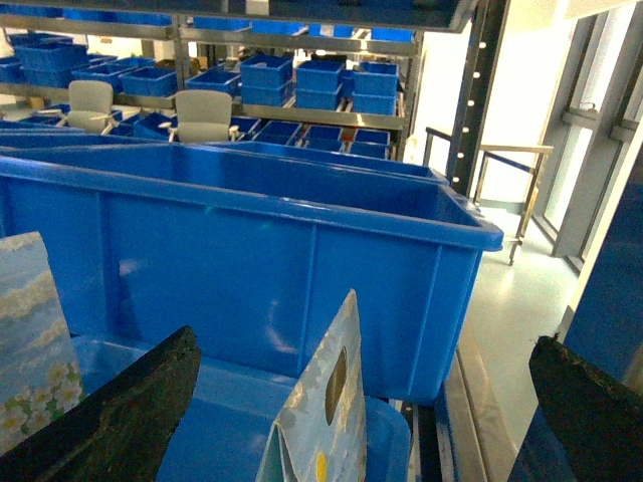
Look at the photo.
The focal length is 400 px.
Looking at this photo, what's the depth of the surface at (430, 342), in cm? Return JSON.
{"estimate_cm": 34}
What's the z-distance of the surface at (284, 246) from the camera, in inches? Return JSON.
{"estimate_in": 13}
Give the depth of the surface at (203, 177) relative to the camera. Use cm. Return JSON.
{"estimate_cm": 71}
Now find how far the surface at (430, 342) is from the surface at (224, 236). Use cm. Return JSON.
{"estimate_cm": 20}
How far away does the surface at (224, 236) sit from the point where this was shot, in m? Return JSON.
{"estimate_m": 0.34}
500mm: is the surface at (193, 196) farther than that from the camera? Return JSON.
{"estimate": false}
